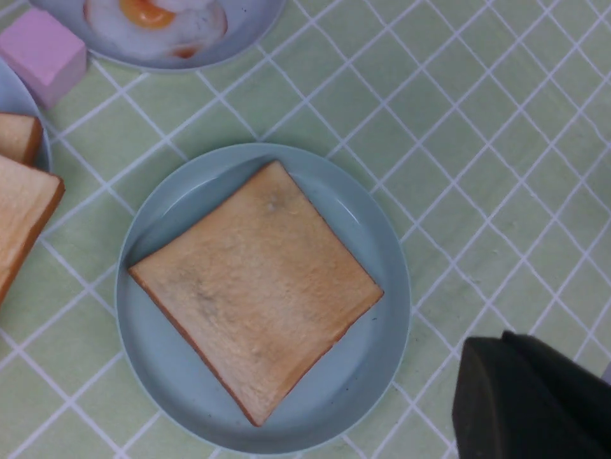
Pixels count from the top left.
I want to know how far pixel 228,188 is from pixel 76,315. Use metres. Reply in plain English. The real-world distance between pixel 228,188 and pixel 76,315 is approximately 0.118 meters.
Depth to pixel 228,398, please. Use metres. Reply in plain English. The image puts pixel 228,398 at a depth of 0.335 meters.
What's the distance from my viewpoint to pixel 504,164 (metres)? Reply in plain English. The depth at pixel 504,164 is 0.456 meters.
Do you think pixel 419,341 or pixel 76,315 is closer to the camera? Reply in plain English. Of the two, pixel 419,341 and pixel 76,315, the one nearest the camera is pixel 76,315.
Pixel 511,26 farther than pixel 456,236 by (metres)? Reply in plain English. Behind pixel 456,236, at a greater camera distance, sits pixel 511,26, by 0.067 meters.
